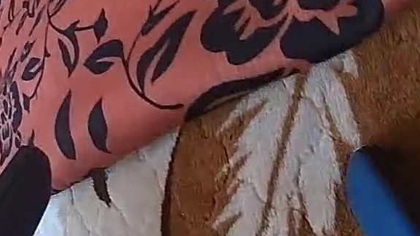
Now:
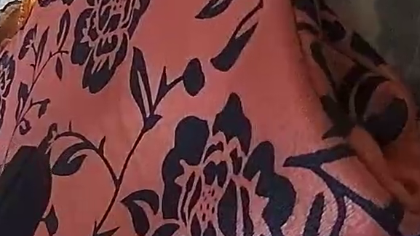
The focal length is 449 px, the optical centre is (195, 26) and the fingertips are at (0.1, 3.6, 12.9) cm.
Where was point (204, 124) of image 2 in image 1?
out of view
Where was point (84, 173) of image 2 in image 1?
out of view
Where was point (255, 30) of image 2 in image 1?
out of view
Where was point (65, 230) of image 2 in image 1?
[116, 25]
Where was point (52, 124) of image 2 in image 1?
out of view
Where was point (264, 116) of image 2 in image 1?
out of view
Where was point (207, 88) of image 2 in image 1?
out of view
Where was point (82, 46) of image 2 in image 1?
out of view
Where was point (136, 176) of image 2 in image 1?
out of view
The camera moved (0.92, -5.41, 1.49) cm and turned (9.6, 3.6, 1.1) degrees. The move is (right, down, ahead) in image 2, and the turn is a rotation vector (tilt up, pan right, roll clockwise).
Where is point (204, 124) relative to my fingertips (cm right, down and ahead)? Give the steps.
In image 1: out of view, so can't triangulate
Depth by eye ~ 12.1 cm
Right of the camera = (x - centre x) * depth / focal length = (204 - 195) * 12.1 / 449 = 0.2 cm
Down from the camera = (y - centre y) * depth / focal length = (124 - 26) * 12.1 / 449 = 2.6 cm
Offset = (right, down, depth) - fingertips = (0.2, 2.6, 12.1) - (0.1, 3.6, 12.9) = (0.1, -1.0, -0.8) cm
Would the fingertips close on that exact spot? maybe
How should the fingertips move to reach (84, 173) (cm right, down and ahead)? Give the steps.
In image 1: out of view, so can't triangulate
Depth by eye ~ 17.2 cm
Right of the camera ~ -4.5 cm
Down from the camera ~ 6.0 cm
Offset = (right, down, depth) - fingertips = (-4.5, 6.0, 17.2) - (0.1, 3.6, 12.9) = (-4.6, 2.4, 4.3) cm
Would the fingertips close on that exact spot? no
